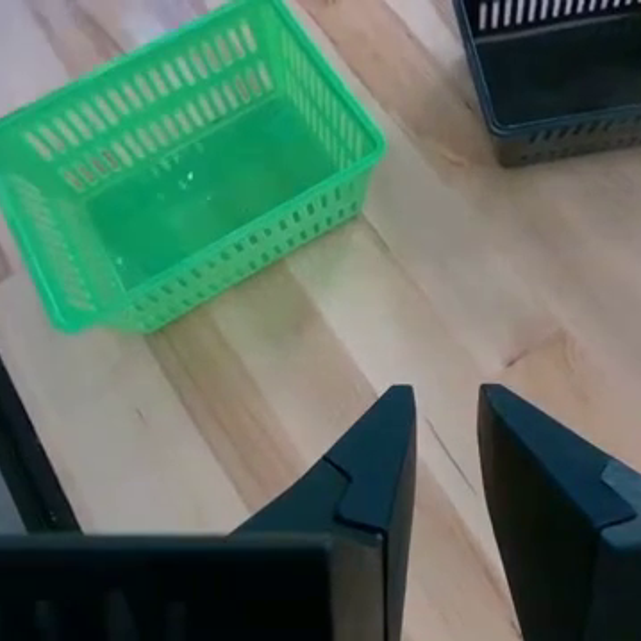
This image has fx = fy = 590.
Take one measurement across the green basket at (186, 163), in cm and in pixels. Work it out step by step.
True span ≈ 15.0 cm
Edge pixels: (22, 251), (346, 87)
Span in the image = √((346 - 22)² + (251 - 87)²) = 363 px
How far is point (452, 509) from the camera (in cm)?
25.4
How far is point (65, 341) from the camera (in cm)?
28.9
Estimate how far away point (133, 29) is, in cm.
34.8
